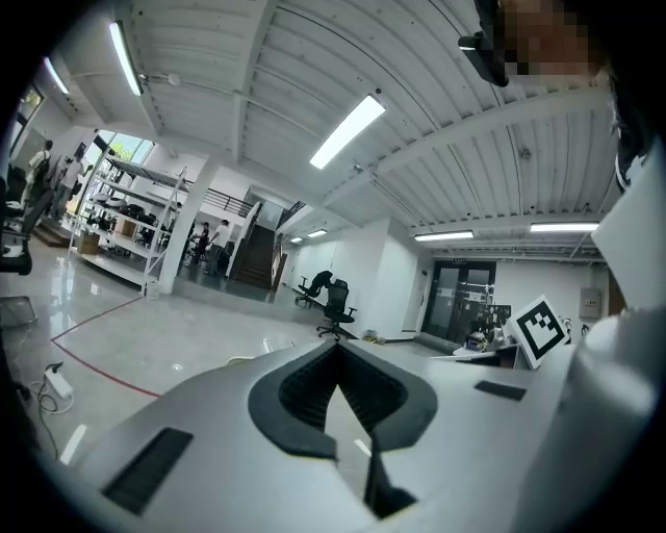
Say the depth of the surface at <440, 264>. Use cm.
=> 440.3 cm
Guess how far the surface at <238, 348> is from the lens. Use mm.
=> 1498 mm
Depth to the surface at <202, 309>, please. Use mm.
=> 2047 mm
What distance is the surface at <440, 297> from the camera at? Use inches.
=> 162.2 in
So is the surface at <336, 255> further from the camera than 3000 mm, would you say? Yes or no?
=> Yes
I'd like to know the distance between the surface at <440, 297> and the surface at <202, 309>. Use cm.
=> 571.7 cm
